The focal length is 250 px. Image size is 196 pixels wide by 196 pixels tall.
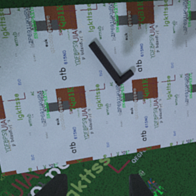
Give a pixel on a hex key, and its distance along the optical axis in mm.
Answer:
(109, 66), 199 mm

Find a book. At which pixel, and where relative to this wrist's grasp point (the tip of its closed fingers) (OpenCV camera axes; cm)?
(77, 93), offset (-1.7, -4.5, 8.5)

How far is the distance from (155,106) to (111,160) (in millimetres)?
67

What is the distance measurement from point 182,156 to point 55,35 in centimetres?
16.7

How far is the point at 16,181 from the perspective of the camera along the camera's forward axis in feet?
0.741

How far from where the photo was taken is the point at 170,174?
0.247 m

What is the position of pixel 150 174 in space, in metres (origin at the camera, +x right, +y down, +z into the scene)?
(0.052, 0.076, 0.243)

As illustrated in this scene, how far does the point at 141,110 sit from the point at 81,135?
0.185 ft

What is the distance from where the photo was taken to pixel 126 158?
0.775 feet

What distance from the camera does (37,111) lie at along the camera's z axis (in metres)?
0.204

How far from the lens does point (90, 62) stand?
20.2 centimetres

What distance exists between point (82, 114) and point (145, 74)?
6.4cm

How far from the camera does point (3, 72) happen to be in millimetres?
195

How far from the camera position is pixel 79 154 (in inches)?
8.52

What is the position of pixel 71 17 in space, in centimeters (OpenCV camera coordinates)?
(-2.0, -6.2, 19.3)

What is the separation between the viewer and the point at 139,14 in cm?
19.9
